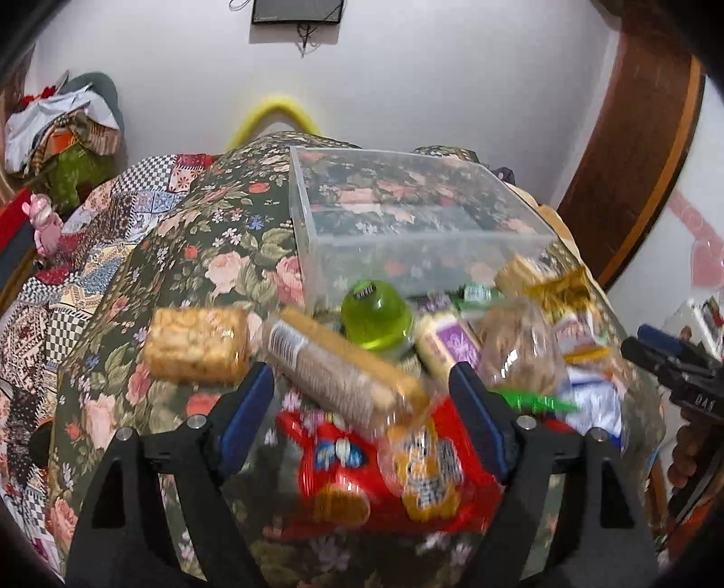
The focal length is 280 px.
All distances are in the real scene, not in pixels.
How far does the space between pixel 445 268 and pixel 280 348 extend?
5.72 inches

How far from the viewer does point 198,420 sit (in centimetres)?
6.6

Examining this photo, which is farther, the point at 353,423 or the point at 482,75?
the point at 482,75

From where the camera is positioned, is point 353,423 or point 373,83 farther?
point 373,83

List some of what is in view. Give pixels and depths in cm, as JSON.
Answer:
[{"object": "red foil snack bag", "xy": [362, 474], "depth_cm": 10.9}, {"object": "dark floral bedcover", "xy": [190, 253], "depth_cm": 23.6}]

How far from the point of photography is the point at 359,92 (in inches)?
44.13

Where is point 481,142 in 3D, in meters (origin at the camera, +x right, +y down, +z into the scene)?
(0.737, -0.935, 1.438)

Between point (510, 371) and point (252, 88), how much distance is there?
145.7 cm

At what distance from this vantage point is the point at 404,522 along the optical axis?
0.094 m

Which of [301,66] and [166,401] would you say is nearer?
[166,401]

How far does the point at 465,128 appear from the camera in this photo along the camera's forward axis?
4.448ft

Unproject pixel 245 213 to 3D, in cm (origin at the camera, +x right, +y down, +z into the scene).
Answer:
(-13.4, -9.1, 28.9)

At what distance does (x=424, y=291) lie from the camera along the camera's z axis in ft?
0.805

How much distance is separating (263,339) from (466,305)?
160 mm

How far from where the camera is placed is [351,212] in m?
0.315

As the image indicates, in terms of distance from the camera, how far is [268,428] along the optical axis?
153mm

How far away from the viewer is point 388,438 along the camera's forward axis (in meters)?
0.121

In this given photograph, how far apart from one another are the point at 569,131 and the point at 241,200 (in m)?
2.266
